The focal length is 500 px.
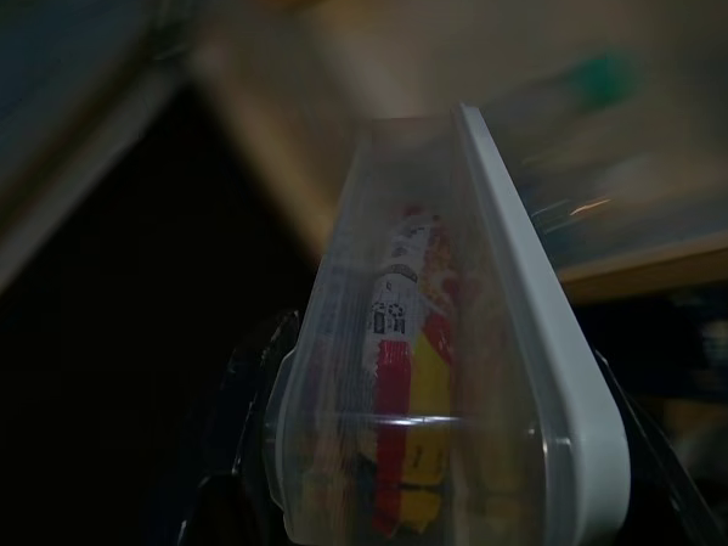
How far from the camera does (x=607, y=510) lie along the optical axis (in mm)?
63

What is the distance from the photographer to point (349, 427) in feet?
0.259

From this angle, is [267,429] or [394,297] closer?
[267,429]

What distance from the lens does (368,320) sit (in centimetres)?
10.0

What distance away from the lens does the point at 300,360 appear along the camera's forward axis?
0.085m

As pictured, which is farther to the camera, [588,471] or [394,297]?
[394,297]

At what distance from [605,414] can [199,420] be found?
5.4 centimetres

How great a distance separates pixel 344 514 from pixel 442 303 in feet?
0.153

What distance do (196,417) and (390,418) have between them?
0.097 feet

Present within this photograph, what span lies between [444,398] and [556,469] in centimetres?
2.3

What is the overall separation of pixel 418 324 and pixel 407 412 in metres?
0.022

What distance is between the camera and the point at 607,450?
61 mm

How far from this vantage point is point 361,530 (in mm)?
79

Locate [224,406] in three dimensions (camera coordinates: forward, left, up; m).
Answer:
(0.069, 0.019, -0.019)

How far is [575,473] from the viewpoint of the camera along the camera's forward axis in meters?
0.062

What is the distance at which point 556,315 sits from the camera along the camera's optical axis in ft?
0.248

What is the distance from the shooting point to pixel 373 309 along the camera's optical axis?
0.341 feet

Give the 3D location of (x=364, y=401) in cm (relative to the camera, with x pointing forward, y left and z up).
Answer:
(8.3, 0.0, -2.1)

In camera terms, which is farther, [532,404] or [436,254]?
[436,254]

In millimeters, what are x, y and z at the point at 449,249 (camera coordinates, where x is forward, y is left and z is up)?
(127, -22, 6)
